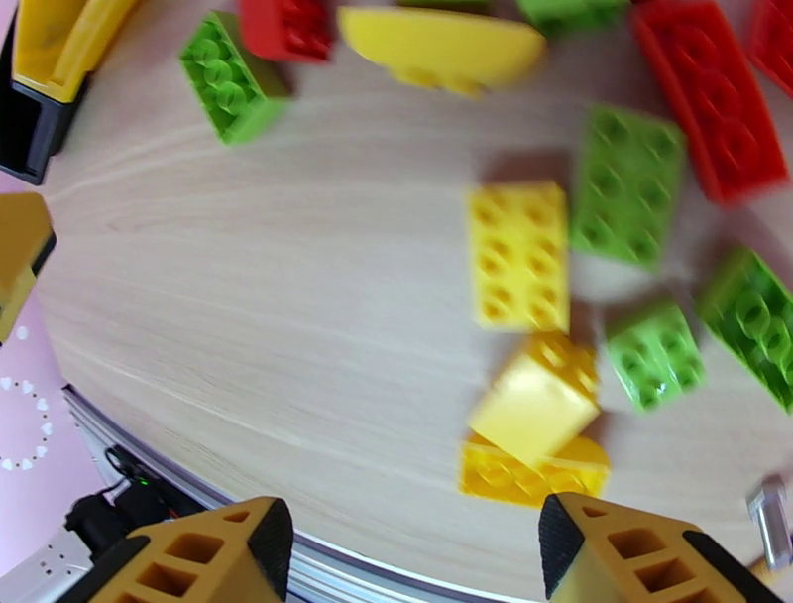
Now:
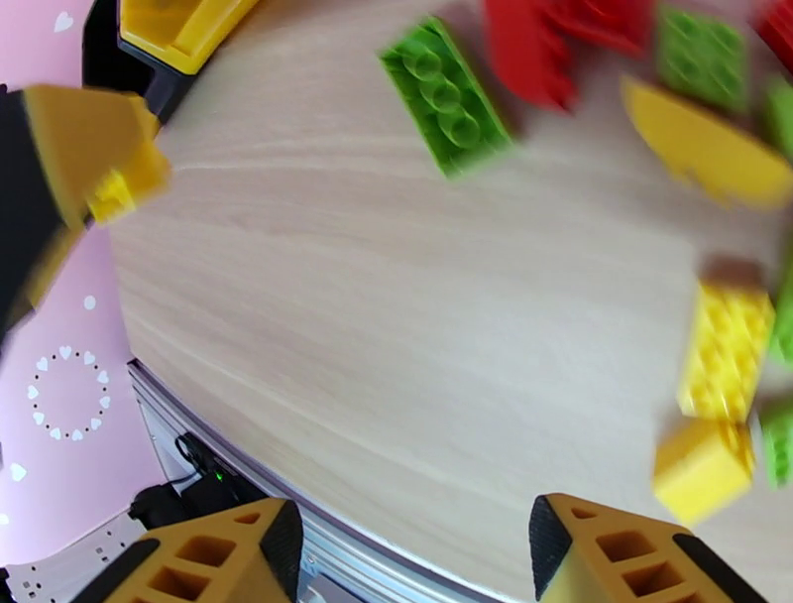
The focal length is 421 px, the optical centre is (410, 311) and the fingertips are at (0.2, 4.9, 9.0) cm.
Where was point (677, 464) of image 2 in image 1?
[487, 391]
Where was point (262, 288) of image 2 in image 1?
[134, 283]
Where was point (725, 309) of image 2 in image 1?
[496, 205]
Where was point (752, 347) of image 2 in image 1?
[545, 240]
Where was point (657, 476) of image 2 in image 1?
[473, 408]
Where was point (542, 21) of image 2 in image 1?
out of view
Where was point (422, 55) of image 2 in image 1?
[207, 46]
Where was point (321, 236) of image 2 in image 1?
[166, 224]
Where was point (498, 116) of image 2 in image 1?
[256, 80]
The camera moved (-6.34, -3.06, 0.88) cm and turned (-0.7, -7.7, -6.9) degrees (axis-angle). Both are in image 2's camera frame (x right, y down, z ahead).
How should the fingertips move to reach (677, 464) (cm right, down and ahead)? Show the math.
Same point in image 1: (487, 391)
Lens distortion: too large to triangulate
Depth ≈ 13.1 cm
Right of the camera ≈ 10.7 cm
Down from the camera ≈ 6.1 cm
From the fingertips = (right, down, depth) - fingertips = (10.7, 6.1, 13.1) - (0.2, 4.9, 9.0) = (10.5, 1.2, 4.1) cm
Is that point where the fingertips would close? no
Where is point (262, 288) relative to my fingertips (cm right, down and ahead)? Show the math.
Same point in image 1: (134, 283)
Lens distortion: too large to triangulate
Depth ≈ 27.7 cm
Right of the camera ≈ -10.2 cm
Down from the camera ≈ -1.6 cm
From the fingertips = (right, down, depth) - fingertips = (-10.2, -1.6, 27.7) - (0.2, 4.9, 9.0) = (-10.4, -6.5, 18.7) cm
Is that point where the fingertips would close? no
